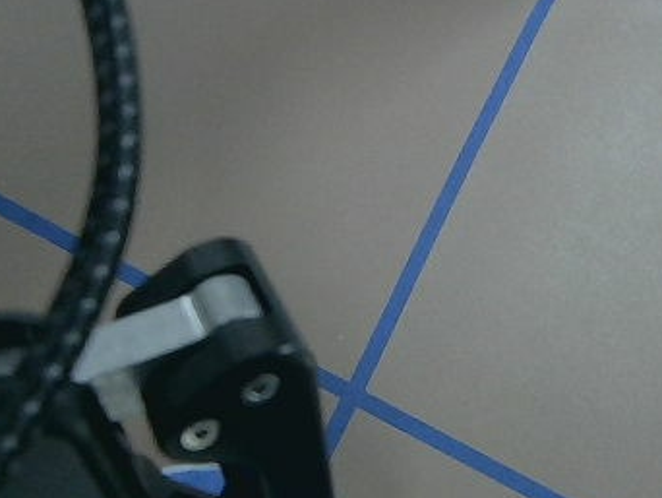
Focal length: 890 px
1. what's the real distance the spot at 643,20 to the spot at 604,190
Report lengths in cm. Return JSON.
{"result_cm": 13.4}
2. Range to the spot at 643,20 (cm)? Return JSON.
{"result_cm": 60.4}
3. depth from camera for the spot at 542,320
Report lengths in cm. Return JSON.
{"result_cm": 53.2}
